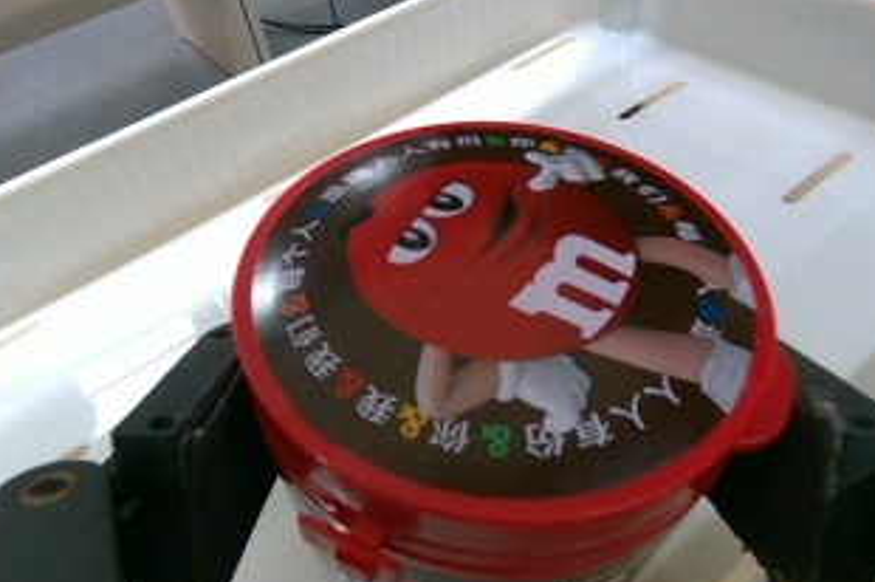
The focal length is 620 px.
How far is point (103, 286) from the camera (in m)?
0.21
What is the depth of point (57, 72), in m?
1.82
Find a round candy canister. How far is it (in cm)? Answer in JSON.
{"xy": [517, 368], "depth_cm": 6.8}
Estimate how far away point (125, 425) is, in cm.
6.9
